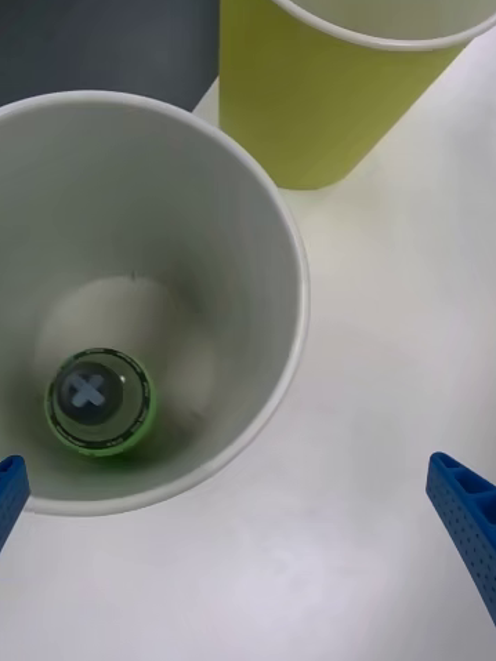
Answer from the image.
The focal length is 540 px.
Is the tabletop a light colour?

Yes, it's whitish

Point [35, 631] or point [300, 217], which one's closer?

point [35, 631]

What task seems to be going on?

The gripper seems to be placing a small item into a cup or taking it out.

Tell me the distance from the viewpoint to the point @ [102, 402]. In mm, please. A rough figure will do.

296

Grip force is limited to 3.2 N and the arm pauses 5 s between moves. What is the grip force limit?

The grip force limit is 3.2 N.

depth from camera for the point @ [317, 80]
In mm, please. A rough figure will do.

355

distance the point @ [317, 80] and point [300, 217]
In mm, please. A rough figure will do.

186

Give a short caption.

Gripper above two cups

